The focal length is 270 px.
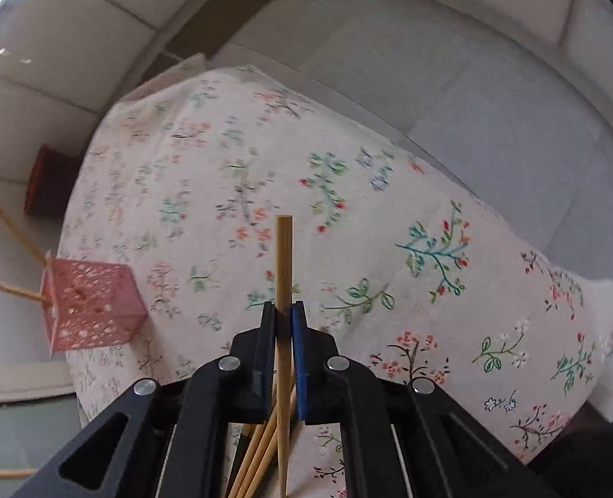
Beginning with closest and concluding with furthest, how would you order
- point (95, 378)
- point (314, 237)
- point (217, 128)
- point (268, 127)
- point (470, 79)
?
point (314, 237)
point (268, 127)
point (217, 128)
point (95, 378)
point (470, 79)

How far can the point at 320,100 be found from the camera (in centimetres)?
48.2

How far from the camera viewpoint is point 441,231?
14.9 centimetres

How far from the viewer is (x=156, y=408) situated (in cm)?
5.8

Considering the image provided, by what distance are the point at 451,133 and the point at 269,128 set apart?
342 millimetres

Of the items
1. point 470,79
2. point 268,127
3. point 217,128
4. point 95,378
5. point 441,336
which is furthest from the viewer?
point 470,79

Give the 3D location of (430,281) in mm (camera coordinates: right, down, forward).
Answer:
(74, 19, 150)

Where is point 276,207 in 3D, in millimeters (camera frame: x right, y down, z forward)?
(-21, -30, 195)

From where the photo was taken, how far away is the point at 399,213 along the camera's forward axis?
160 mm

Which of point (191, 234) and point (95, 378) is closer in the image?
point (191, 234)

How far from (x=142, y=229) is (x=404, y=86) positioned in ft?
1.59

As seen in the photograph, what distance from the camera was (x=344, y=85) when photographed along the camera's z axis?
464 mm

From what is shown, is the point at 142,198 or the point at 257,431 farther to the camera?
the point at 142,198

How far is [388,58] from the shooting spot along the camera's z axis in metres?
0.43

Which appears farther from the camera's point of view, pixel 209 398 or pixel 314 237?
pixel 314 237

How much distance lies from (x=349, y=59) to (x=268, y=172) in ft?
1.44

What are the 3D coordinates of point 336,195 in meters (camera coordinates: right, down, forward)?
(0.020, -0.035, 0.178)

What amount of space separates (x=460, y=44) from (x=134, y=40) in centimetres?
102.7

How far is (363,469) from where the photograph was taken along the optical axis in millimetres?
42

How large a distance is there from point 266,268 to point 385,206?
0.307 ft

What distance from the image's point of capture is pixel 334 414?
0.221 feet

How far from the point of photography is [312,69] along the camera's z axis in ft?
1.62
